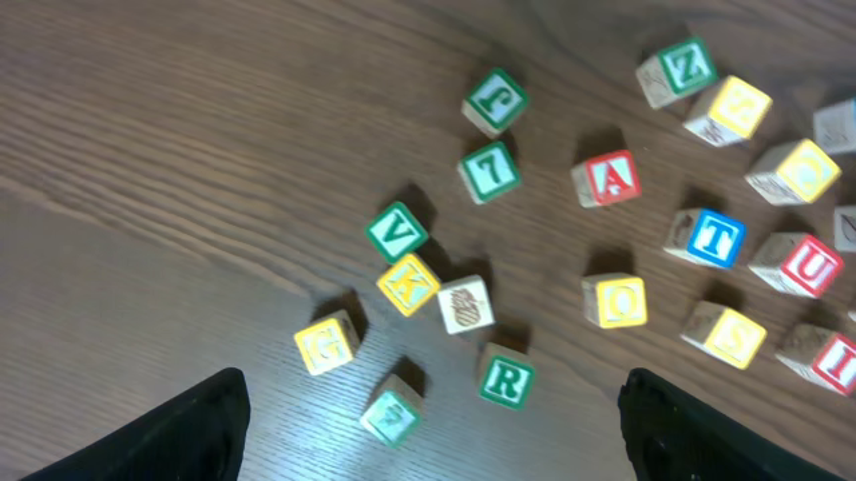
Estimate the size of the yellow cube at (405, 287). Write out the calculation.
Actual span ≈ 3.2 cm
Endpoints: (390, 301), (427, 268)
Apparent span = √((427 - 390)² + (301 - 268)²) = 50 px
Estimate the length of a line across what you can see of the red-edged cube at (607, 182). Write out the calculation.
Actual span ≈ 3.1 cm
Endpoints: (599, 156), (613, 202)
Apparent span = √((613 - 599)² + (202 - 156)²) = 48 px
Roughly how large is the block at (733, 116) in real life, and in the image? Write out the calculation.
Actual span ≈ 3.9 cm
Endpoints: (701, 96), (754, 129)
Apparent span = √((754 - 701)² + (129 - 96)²) = 62 px
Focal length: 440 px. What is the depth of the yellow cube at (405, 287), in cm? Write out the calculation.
Depth = focal length · actual span / apparent span = 440 · 3.2 / 50 = 28.2 cm
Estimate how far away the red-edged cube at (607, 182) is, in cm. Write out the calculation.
Depth = focal length · actual span / apparent span = 440 · 3.1 / 48 = 28.4 cm
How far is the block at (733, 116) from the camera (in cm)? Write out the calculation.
Depth = focal length · actual span / apparent span = 440 · 3.9 / 62 = 27.7 cm
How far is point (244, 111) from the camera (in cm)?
30.9
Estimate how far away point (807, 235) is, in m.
0.274
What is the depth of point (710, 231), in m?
0.275
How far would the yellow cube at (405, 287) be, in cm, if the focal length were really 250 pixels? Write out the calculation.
Depth = focal length · actual span / apparent span = 250 · 3.2 / 50 = 16.0 cm
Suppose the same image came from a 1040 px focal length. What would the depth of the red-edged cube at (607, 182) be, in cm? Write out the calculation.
Depth = focal length · actual span / apparent span = 1040 · 3.1 / 48 = 67.2 cm
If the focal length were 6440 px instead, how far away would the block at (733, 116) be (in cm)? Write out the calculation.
Depth = focal length · actual span / apparent span = 6440 · 3.9 / 62 = 405.1 cm
